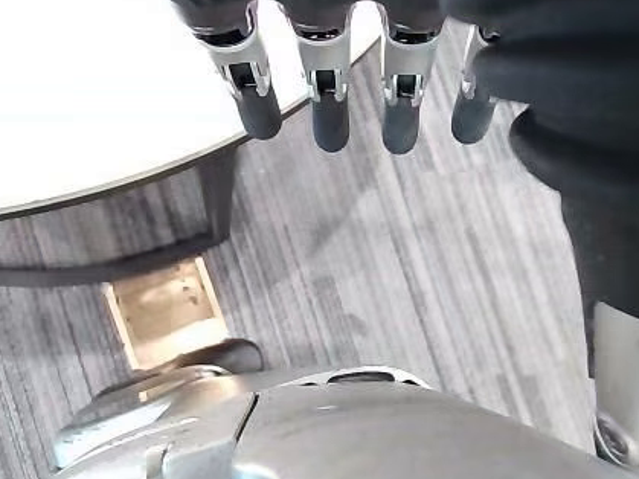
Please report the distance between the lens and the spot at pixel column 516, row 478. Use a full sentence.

Relative to the camera, the spot at pixel column 516, row 478 sits at a depth of 3.0 inches.

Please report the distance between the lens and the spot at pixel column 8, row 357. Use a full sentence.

Relative to the camera, the spot at pixel column 8, row 357 sits at a depth of 24.0 inches.

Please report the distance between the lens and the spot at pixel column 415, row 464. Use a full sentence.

Relative to the camera, the spot at pixel column 415, row 464 sits at a depth of 3.5 inches.

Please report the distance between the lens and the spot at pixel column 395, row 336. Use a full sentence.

Relative to the camera, the spot at pixel column 395, row 336 sits at a depth of 25.6 inches.

